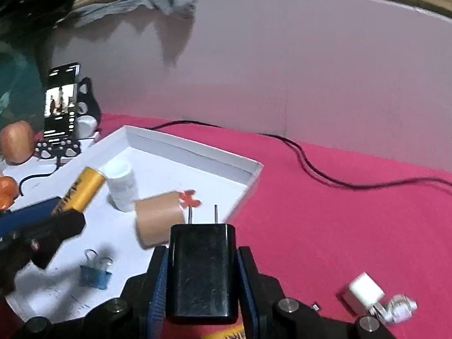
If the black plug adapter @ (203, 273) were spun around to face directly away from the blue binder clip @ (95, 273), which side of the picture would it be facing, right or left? right
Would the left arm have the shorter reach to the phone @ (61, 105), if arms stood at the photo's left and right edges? yes
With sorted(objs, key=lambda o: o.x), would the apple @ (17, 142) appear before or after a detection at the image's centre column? before
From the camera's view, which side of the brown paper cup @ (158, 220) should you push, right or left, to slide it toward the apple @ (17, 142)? right
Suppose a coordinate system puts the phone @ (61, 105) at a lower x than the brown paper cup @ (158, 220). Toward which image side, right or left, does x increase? right
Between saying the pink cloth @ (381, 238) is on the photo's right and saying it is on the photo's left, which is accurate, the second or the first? the first
